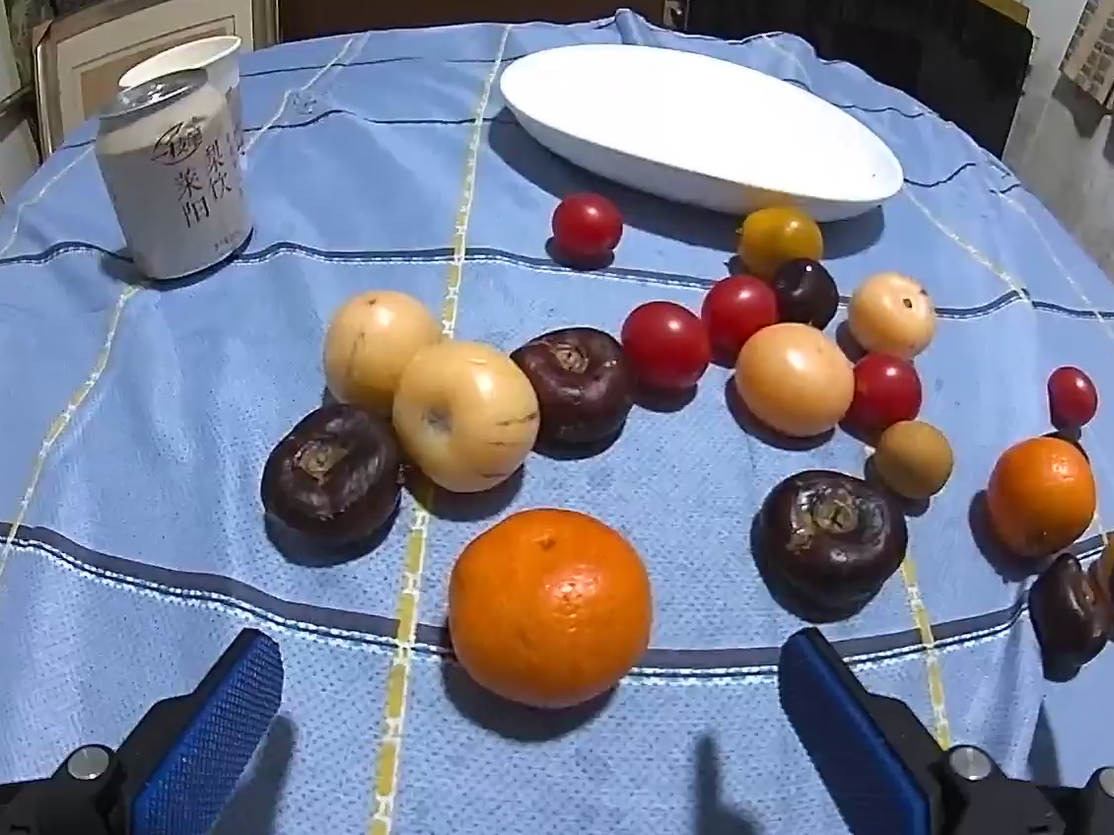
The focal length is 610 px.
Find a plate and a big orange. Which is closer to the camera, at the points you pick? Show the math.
Plate: pixel (695, 125), depth ≈ 35.5 cm
Big orange: pixel (548, 607), depth ≈ 11.9 cm
Depths: 11.9 < 35.5
Closer to the camera: big orange
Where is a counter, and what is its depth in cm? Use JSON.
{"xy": [43, 607], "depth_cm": 14.4}
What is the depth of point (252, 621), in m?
0.151
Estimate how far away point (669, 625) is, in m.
0.158
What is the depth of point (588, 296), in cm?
23.7
